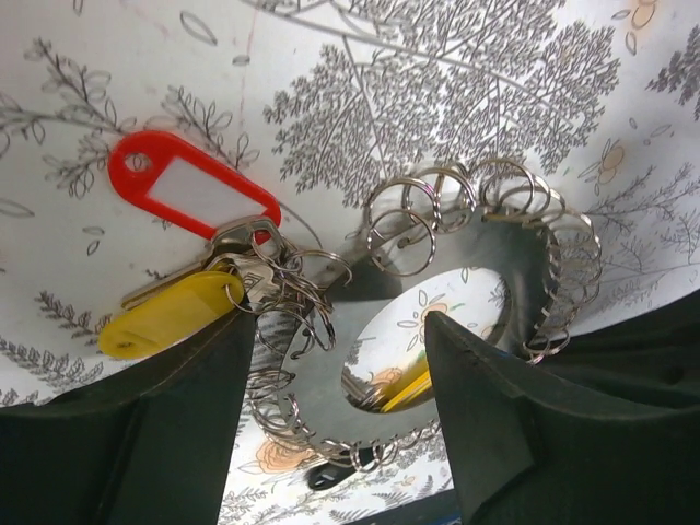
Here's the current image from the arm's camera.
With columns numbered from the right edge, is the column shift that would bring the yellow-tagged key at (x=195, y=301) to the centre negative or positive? negative
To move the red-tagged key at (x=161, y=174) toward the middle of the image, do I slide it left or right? right
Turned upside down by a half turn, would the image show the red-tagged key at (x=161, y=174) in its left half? no
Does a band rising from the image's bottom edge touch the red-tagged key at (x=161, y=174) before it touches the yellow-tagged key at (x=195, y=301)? no
